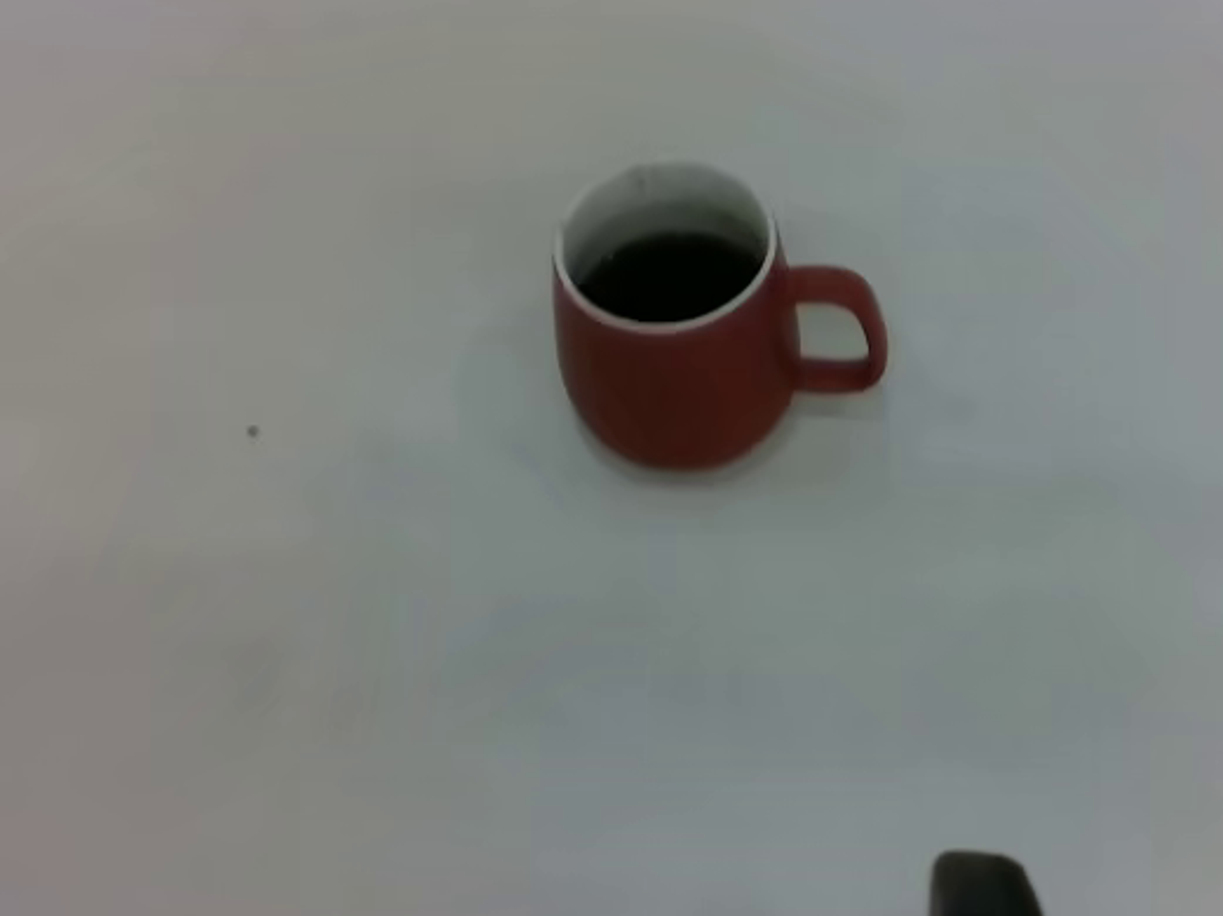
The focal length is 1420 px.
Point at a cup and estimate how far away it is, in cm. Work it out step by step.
Location: (674, 360)
Edge pixels: (628, 172), (768, 433)
Span in pixels = sqrt((768 - 628)^2 + (433 - 172)^2) = 296 px
Actual span ≈ 11.2 cm
Distance = focal length * actual span / span in pixels = 1420 * 11.2 / 296 = 53.7 cm
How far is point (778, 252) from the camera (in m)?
0.51
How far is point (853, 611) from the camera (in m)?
0.53
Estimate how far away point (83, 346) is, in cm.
59.7
